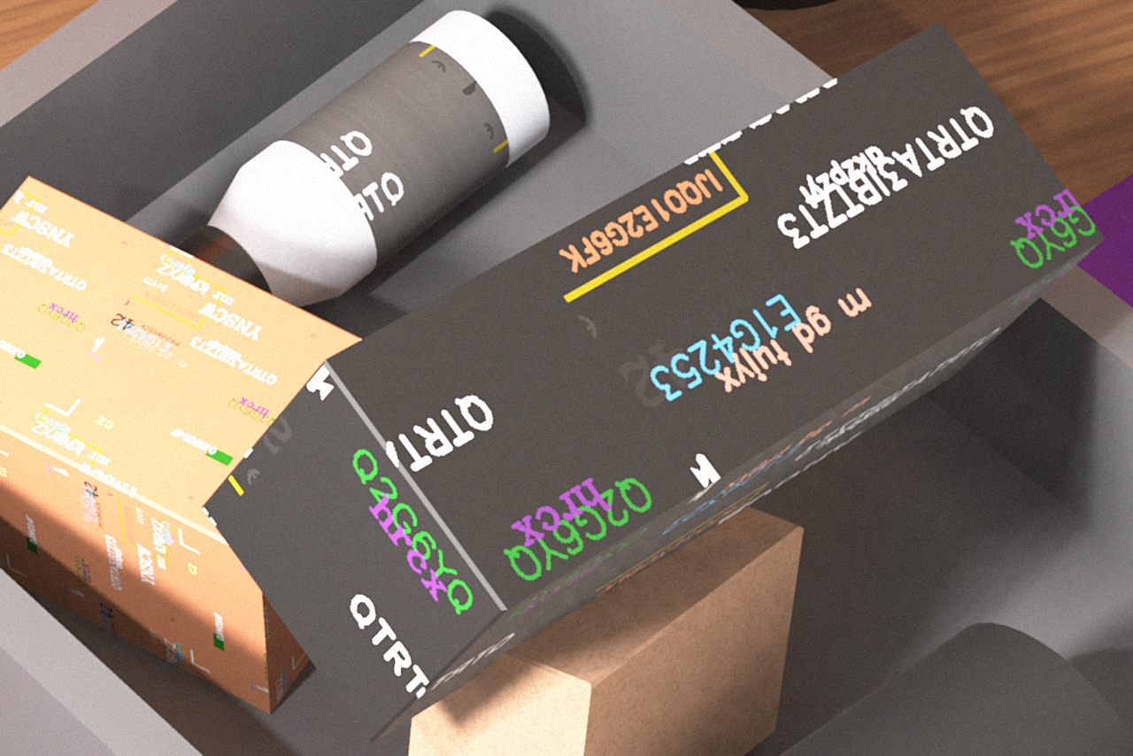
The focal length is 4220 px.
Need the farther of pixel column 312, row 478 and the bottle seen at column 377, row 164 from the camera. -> bottle seen at column 377, row 164
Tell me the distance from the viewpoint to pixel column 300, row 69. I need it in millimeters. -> 1147
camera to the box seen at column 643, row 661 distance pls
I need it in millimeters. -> 951
